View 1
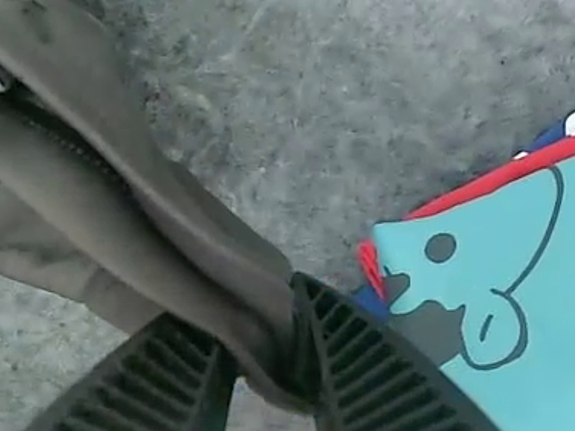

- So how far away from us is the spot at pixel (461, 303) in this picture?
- 22.8 cm
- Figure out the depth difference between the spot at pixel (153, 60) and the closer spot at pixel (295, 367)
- 12.2 cm
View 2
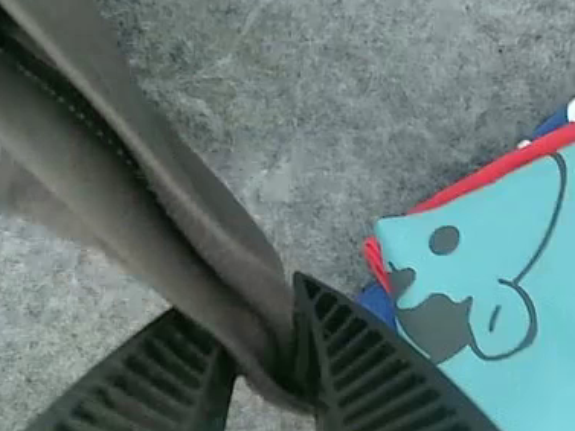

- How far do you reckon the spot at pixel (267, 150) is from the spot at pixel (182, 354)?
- 16.1 cm
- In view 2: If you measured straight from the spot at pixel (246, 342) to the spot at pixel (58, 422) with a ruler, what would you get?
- 3.7 cm
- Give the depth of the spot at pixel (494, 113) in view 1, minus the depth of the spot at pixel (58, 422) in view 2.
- 18.0 cm
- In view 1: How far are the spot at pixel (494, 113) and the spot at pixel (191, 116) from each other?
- 12.0 cm
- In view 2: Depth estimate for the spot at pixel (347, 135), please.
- 26.6 cm
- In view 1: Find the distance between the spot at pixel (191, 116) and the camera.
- 25.8 cm
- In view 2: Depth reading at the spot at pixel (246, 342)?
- 12.1 cm
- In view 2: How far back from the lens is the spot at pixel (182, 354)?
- 11.1 cm
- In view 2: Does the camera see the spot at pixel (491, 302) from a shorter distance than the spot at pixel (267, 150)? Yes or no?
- yes
